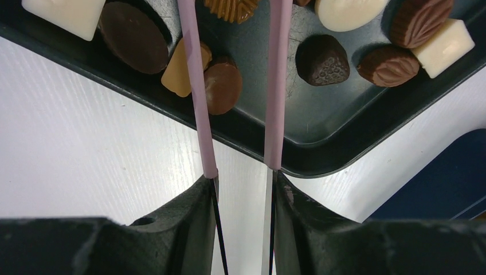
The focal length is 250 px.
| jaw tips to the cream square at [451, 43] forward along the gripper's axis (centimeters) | 5.6 |
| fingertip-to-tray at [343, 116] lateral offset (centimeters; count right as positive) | 7.9 |
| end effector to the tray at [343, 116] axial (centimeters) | 5.7 |
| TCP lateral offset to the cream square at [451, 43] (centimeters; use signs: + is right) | 12.5 |
